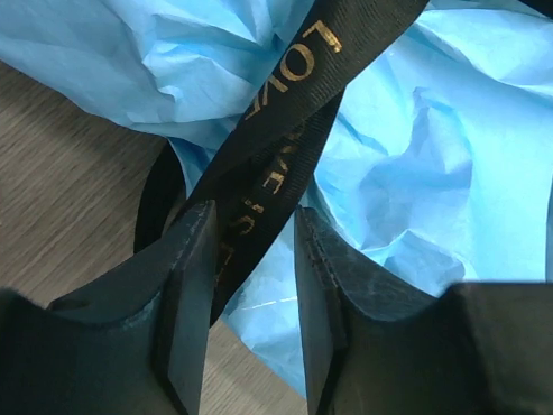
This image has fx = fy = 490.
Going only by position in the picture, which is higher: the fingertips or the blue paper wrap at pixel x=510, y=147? The blue paper wrap at pixel x=510, y=147
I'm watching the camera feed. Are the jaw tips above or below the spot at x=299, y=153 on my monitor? Below
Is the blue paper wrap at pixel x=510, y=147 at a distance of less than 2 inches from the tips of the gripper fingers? No
